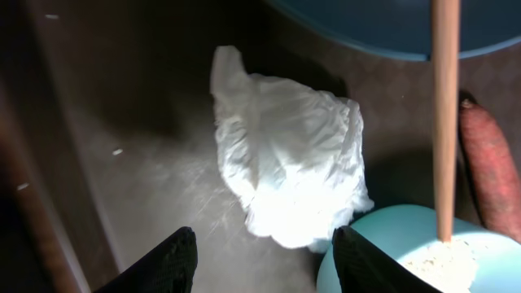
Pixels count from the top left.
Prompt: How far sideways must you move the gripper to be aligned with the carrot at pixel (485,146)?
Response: Roughly 12.4 cm to the right for the carrot at pixel (485,146).

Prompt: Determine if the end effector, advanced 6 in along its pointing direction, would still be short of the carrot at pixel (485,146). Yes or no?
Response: No.

